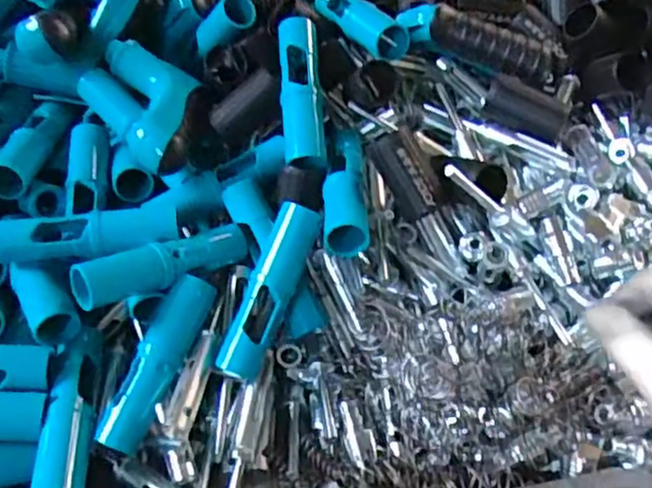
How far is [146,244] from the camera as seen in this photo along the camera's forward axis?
1.485ft

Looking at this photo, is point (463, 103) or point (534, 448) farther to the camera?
point (463, 103)

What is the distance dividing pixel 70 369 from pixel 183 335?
0.076 m

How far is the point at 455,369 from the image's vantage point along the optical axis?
1.512ft

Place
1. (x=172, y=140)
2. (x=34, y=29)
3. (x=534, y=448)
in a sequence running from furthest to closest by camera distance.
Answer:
(x=34, y=29), (x=172, y=140), (x=534, y=448)

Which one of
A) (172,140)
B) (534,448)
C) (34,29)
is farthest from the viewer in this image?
(34,29)

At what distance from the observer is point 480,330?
46.7 cm

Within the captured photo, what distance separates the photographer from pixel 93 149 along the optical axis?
538mm

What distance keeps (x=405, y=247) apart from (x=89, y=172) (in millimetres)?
247

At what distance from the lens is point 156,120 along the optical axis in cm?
48.9

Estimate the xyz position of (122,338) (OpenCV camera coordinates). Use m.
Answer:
(-0.150, 0.070, 0.502)

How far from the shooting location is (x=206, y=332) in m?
0.467

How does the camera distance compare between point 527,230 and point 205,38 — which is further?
point 205,38

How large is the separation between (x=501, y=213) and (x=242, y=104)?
210 mm

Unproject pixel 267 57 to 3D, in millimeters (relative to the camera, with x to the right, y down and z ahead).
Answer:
(-48, -153, 560)

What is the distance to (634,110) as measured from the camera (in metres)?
0.559

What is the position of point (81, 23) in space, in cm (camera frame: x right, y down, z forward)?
(-20.0, -18.0, 56.2)

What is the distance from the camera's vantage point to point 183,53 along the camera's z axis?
621 mm

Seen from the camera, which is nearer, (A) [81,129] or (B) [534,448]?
(B) [534,448]

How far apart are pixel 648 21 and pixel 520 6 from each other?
0.108 metres

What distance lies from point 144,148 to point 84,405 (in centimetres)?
17.9

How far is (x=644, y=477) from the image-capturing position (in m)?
0.389

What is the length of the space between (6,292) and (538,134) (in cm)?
40.3
